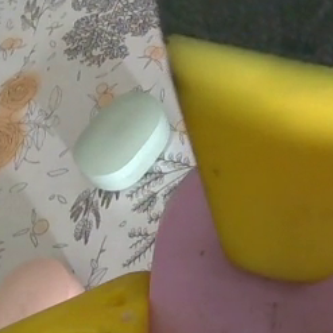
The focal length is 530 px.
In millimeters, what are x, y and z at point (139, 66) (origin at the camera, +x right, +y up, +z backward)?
(-18, 68, -362)

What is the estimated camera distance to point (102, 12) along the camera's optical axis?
0.40 m

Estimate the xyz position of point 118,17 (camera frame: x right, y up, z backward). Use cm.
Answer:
(-3.6, 11.0, -39.3)

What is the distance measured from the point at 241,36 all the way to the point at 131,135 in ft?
0.84

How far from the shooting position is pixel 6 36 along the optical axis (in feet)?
1.37

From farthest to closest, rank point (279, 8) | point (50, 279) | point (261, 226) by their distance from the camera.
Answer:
point (50, 279)
point (261, 226)
point (279, 8)

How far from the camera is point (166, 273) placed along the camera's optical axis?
0.267 feet

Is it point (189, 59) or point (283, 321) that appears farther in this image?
point (283, 321)

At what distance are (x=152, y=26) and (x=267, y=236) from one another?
33.1 centimetres

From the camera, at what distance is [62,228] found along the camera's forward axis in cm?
31.6

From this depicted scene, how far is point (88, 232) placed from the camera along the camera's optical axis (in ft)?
1.02

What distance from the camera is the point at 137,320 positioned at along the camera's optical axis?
0.252 feet

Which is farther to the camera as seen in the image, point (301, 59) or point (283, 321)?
point (283, 321)

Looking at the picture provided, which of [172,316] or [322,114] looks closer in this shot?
[322,114]

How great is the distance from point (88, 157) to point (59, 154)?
46mm

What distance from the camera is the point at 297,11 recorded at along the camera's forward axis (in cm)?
4.3

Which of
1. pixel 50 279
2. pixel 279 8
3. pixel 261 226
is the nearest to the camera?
pixel 279 8

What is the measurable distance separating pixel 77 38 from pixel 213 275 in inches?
13.41

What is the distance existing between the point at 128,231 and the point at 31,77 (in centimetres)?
14.8

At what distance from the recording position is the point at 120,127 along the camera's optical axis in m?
0.31

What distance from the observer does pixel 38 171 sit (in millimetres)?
342

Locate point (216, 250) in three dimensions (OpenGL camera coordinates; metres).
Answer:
(0.008, -0.012, -0.079)
